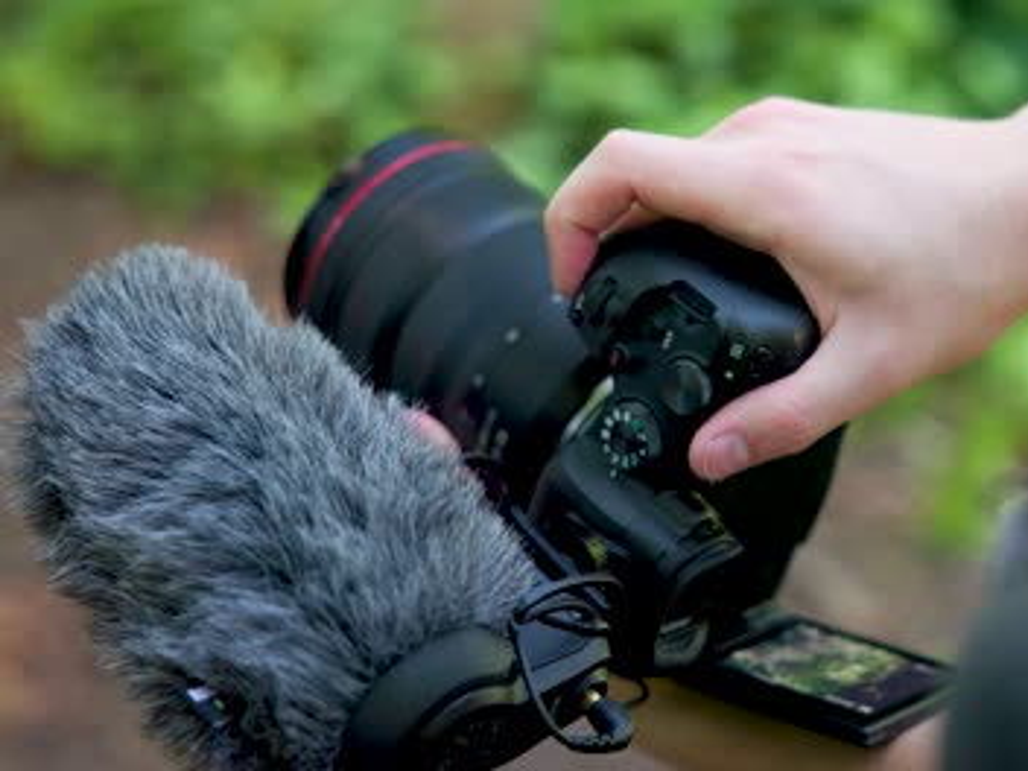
(1) How far does the camera at <603, 419> lie from the point of view of this shot?
Solution: ~77.9 centimeters.
(2) How much larger is the depth of the red ring on lens at <360, 200> than that of point <1023, 620>?
Solution: ~35.9 centimeters.
(3) For this image, determine the depth of point <635, 162>.
Solution: ~77.7 centimeters.
(4) Tell me the distance between the camera and point <792, 401>.
Solution: ~76.4 centimeters.
(5) Estimate how far from the lens point <693, 176> is.
Solution: ~77.4 centimeters.
(6) What is the true 3D distance from the red ring on lens at <360, 200> to the camera lens at <445, 296>?
Solution: ~4.4 centimeters.
(7) Based on this photo, what's the distance between point <792, 401> and the camera at <603, 419>?
Solution: ~5.6 centimeters.
